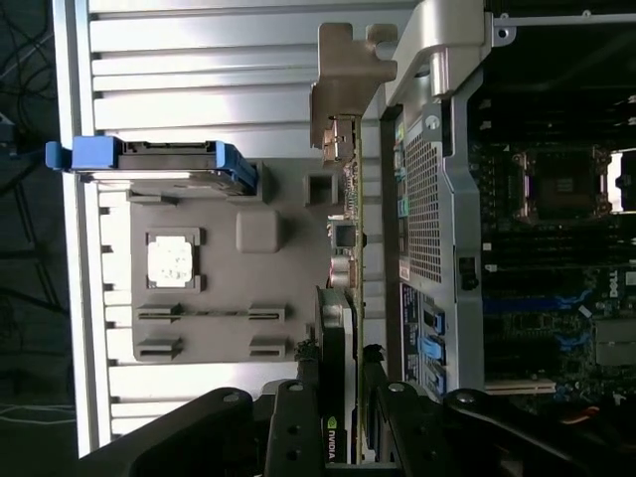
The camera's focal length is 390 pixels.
Give me the direct distance from the spot at (426, 448) to the grey holder at (257, 289). Report lengths in cm.
33.3
Which is closer to the camera if you compare the spot at (502, 79) and the spot at (64, 261)?
spot at (502, 79)
How far away from the viewer does the grey holder at (257, 289) sit (cm)?
40.0
